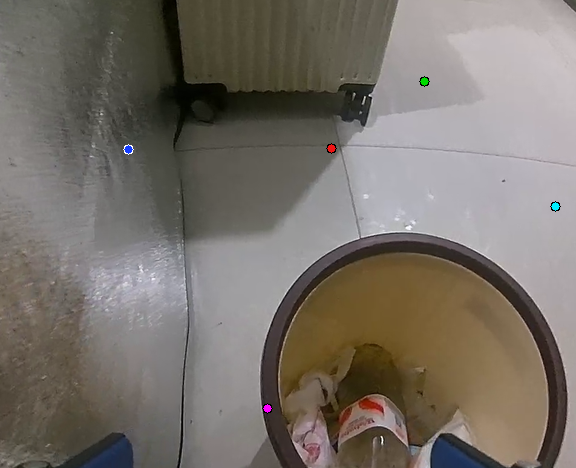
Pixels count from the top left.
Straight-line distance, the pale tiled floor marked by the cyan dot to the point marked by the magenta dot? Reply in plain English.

Somewhere around 751 millimeters.

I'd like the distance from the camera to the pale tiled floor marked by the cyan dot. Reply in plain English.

775 millimeters from the camera.

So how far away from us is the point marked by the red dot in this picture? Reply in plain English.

The depth is 799 millimeters.

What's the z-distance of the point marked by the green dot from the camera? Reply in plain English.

Roughly 956 millimeters from the viewpoint.

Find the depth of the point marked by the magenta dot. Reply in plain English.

Close to 283 millimeters.

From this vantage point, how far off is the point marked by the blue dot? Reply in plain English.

Roughly 377 millimeters.

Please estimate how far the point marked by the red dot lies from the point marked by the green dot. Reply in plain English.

About 342 millimeters, straight-line.

